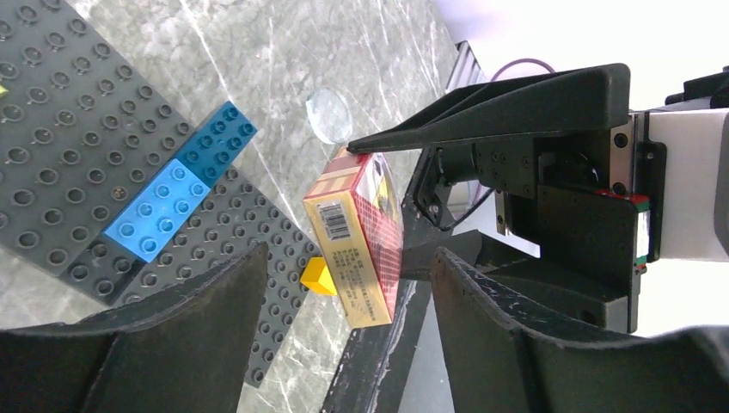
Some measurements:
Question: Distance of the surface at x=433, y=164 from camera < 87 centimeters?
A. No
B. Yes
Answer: B

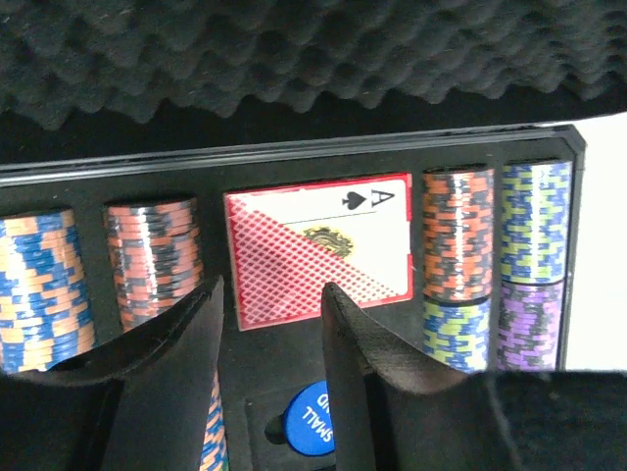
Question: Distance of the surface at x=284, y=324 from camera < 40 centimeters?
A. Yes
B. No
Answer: A

